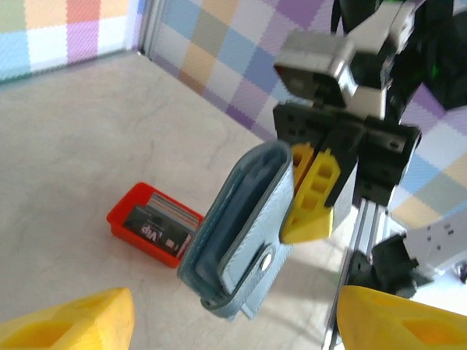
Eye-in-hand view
Panning which way, right or left, would bring the red tray at 139,195 through the centre of the view before it exits?
Answer:
left
If the camera pans left, will the red tray at 139,195 drift toward the middle of the frame?
Answer:
yes
